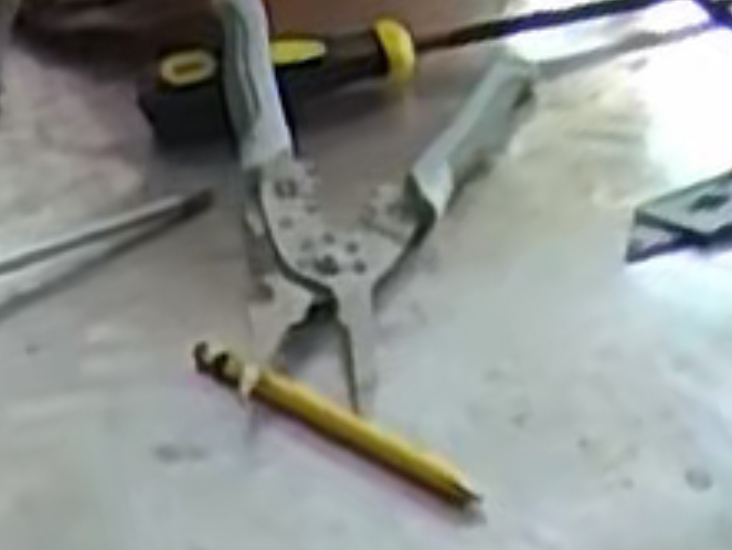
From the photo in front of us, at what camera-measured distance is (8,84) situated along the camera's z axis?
90.2cm

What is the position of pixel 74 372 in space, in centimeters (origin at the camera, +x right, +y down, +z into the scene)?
(-10.2, 3.4, 76.6)

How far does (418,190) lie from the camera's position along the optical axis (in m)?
0.801

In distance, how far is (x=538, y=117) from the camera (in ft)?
2.823

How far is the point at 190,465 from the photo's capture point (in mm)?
727

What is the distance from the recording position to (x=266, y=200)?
79.6 cm

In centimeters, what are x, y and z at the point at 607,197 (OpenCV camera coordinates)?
(9.2, -3.0, 82.1)

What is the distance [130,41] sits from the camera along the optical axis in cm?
90.1

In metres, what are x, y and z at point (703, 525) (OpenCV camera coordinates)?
(0.108, 0.080, 0.691)

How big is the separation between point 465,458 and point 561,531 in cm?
4.1

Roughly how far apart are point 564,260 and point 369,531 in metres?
0.145

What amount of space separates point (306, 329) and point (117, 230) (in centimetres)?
10.0

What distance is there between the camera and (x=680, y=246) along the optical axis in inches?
31.21

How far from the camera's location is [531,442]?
72.1cm

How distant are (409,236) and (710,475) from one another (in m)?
0.153

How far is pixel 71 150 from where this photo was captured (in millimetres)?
870
